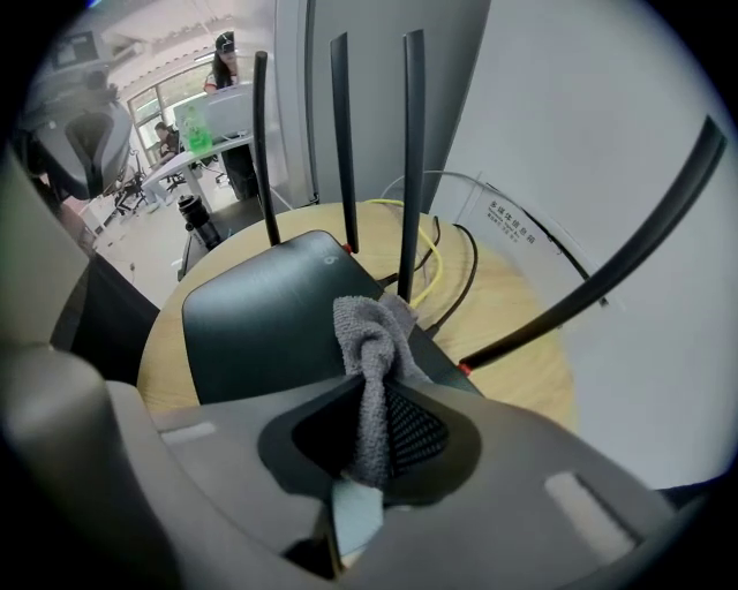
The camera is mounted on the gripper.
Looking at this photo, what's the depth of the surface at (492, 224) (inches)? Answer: 10.8 in
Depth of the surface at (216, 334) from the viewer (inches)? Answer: 4.4 in
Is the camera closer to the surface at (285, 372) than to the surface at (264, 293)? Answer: yep
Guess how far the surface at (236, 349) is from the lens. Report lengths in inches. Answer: 4.3 in
